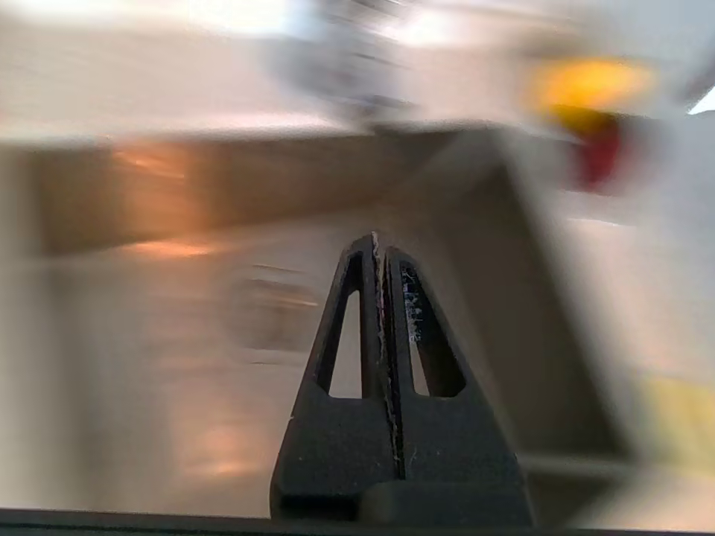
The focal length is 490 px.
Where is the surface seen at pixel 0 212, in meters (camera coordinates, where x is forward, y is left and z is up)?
(0.274, 0.215, 0.033)

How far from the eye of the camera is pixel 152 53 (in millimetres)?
349

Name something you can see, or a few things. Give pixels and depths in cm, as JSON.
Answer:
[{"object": "basin", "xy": [148, 336], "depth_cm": 47.5}]

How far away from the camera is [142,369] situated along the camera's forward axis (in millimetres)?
463

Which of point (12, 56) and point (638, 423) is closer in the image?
point (12, 56)

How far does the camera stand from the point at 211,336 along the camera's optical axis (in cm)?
50.5

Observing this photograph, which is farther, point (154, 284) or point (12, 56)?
point (154, 284)

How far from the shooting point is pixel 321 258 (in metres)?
0.598

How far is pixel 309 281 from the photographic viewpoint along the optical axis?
58.0 cm

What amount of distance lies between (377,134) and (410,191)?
152mm

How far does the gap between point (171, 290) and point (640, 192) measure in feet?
1.743

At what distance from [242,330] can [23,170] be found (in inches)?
11.05

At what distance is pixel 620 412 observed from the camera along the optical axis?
0.523m

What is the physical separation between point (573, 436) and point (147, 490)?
470 mm

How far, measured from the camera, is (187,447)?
1.499ft

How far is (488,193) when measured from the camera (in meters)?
0.608

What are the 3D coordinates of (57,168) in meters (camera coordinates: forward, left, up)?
(0.306, 0.199, 0.066)
